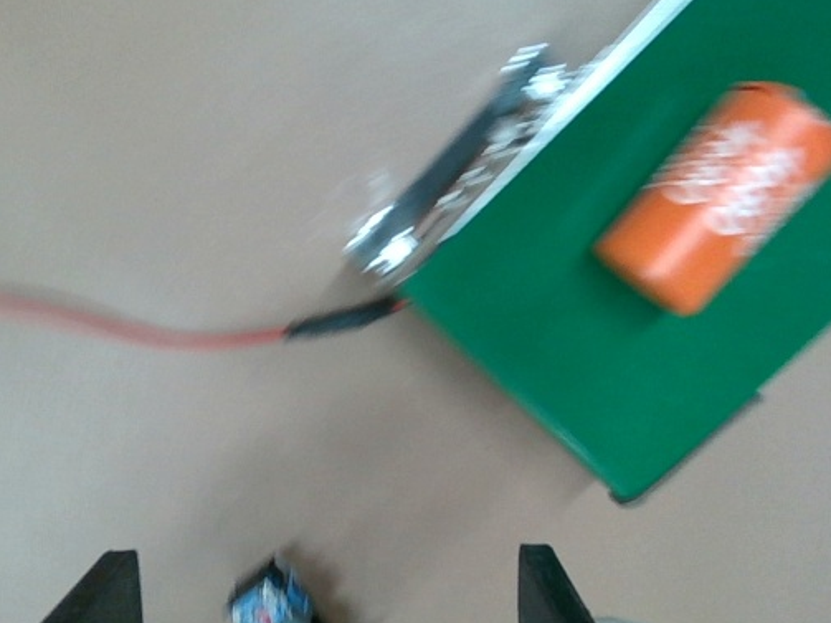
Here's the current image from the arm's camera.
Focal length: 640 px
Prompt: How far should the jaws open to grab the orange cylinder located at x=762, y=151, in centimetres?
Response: Around 5.1 centimetres across.

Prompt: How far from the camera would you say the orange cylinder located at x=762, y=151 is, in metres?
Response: Maybe 0.242 metres.

